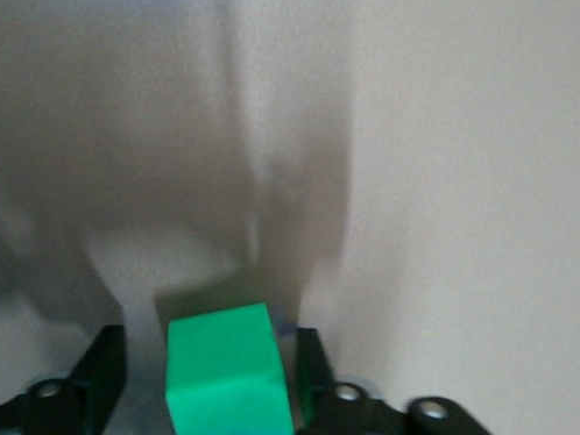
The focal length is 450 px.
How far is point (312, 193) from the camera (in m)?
0.150
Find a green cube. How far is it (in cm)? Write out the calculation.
Location: (226, 387)
Opposite edges: (167, 400), (285, 378)
Size in the image = √((285 − 167)² + (400 − 378)²) = 120 px
Real size ≈ 3.3 cm
Distance from the camera = focal length × real size / size in the image = 450 × 3.3 / 120 = 12.4 cm
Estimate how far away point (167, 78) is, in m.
0.133
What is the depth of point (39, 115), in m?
0.133
